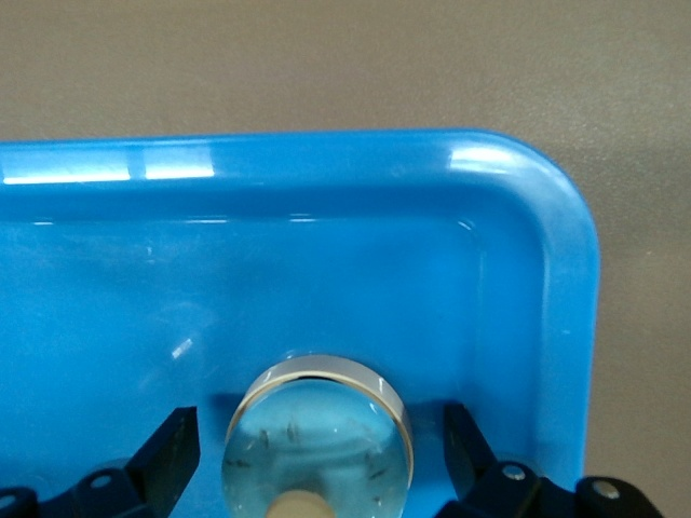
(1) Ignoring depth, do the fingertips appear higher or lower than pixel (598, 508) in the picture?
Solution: higher
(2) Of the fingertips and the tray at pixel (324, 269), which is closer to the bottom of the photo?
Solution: the fingertips
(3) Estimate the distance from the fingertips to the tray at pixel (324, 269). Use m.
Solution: 0.061 m
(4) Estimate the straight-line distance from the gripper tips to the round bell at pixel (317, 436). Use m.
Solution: 0.050 m
